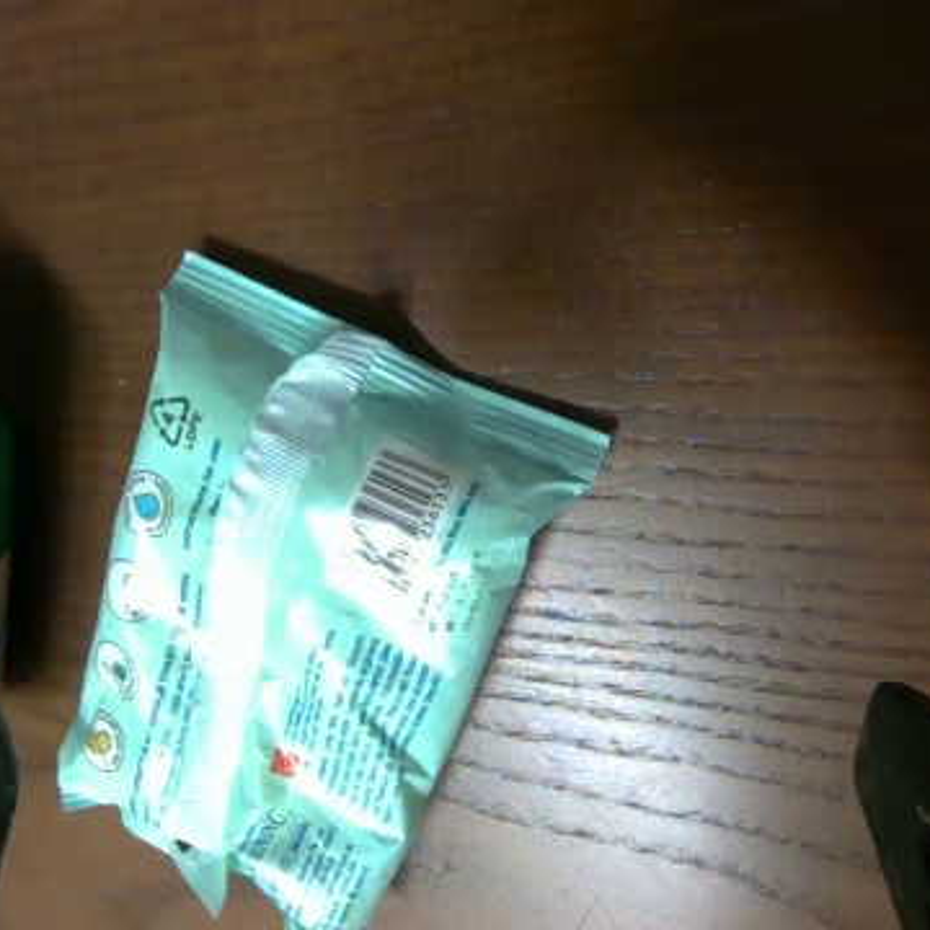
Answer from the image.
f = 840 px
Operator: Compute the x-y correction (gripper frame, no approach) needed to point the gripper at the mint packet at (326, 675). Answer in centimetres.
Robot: Left: 1.7 centimetres / down: 2.7 centimetres.
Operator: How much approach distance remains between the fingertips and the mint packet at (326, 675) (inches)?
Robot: 1.9 inches.
